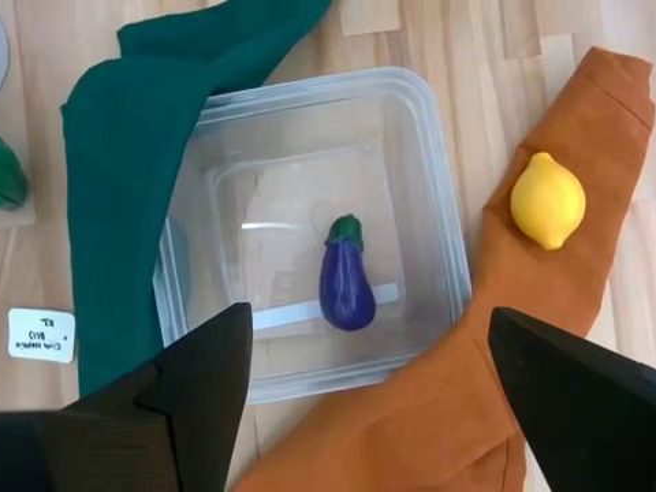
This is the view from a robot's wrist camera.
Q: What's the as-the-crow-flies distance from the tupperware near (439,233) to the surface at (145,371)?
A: 20.6 centimeters
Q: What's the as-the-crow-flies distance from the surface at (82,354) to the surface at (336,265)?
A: 17.5 centimeters
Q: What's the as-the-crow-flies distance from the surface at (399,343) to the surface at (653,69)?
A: 26.8 centimeters
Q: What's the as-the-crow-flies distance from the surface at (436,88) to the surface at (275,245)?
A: 16.0 centimeters
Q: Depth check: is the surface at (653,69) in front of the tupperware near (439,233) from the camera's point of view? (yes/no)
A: No.
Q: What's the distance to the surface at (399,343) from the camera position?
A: That's 30.4 centimeters.
